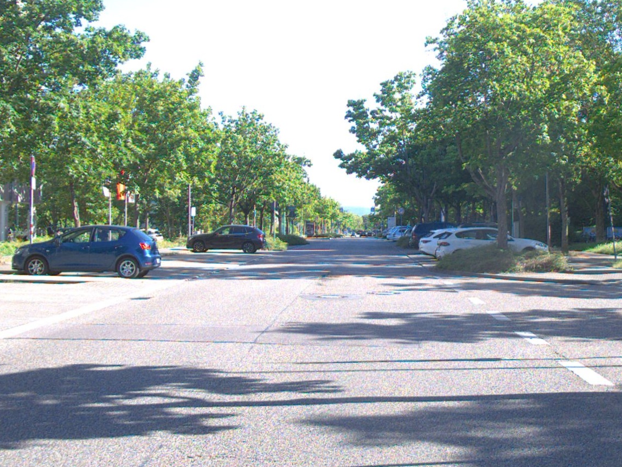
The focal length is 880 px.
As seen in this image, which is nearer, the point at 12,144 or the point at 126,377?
the point at 126,377

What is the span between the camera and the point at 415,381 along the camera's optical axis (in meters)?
8.66

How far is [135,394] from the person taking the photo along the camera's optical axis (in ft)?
26.4

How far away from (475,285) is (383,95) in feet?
149

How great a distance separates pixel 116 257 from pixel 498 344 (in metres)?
15.7

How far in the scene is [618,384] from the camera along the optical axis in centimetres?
834

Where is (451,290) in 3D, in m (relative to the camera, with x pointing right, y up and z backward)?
(3.36, -1.31, -20.77)

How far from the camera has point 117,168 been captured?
4558 cm

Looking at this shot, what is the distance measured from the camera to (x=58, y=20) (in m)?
27.6

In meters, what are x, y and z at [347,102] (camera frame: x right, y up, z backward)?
(2.76, 9.37, -65.61)

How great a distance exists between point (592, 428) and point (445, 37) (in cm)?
2697

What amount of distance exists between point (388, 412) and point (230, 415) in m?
1.29

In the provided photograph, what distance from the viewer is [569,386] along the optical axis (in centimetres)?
822

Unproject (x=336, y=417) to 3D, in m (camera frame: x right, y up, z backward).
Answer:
(0.21, -1.43, -7.16)

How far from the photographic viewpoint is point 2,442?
6.40 meters

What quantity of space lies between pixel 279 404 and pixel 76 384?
89.1 inches

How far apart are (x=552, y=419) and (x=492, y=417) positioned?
1.57 feet

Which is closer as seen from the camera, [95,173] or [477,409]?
[477,409]

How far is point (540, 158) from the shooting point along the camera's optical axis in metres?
33.8

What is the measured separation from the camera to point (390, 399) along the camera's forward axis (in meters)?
7.71

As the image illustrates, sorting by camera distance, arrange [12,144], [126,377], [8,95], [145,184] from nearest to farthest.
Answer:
[126,377] → [8,95] → [12,144] → [145,184]

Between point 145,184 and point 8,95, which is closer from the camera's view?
point 8,95

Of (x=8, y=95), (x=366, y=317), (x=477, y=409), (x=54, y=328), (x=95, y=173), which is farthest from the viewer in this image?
(x=95, y=173)
